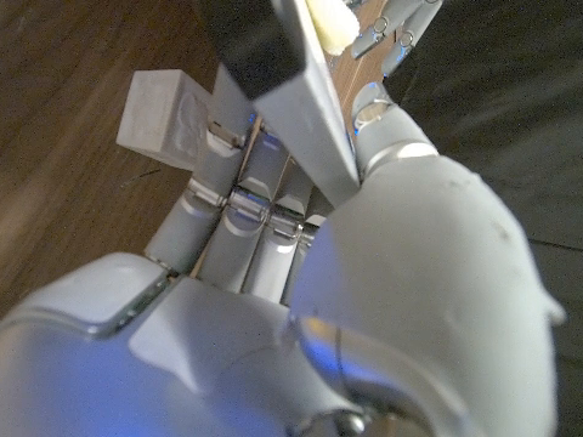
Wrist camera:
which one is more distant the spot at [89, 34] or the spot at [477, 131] The spot at [477, 131] is further.
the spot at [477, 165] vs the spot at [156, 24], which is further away The farther one is the spot at [477, 165].
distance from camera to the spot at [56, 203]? 17.7 cm from the camera.
